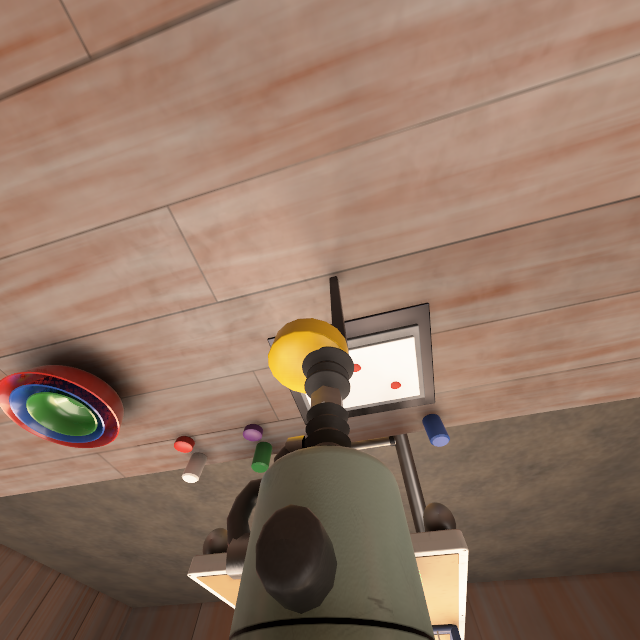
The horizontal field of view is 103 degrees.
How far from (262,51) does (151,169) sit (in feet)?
0.574

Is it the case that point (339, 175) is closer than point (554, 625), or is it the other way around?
point (339, 175)

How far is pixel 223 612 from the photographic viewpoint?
3.518 metres

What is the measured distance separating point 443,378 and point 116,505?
315.3 centimetres

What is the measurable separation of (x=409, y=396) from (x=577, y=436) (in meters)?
2.153

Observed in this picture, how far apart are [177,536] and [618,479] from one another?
12.960ft

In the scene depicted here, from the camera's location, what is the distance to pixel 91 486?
212.5 centimetres

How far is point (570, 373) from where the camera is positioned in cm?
45.1

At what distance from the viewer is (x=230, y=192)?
1.027 feet

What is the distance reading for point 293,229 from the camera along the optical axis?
1.096ft

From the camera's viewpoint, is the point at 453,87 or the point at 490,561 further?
the point at 490,561

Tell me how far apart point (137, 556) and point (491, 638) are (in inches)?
157.77

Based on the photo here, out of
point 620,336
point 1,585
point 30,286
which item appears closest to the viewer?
point 30,286

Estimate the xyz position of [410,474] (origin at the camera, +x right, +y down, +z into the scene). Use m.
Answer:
(0.308, 0.525, 0.864)

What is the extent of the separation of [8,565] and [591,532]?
19.692 ft

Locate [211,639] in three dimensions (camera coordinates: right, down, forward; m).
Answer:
(-1.421, 4.184, 3.328)

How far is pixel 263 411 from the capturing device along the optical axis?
509 millimetres

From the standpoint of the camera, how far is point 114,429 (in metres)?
0.484

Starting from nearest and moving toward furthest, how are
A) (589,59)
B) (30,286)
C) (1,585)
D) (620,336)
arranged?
1. (589,59)
2. (30,286)
3. (620,336)
4. (1,585)

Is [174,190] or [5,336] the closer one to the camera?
[174,190]

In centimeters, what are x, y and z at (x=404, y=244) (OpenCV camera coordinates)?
(11.4, -10.2, 34.2)

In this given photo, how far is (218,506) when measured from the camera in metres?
2.270

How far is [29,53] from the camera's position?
0.253 metres
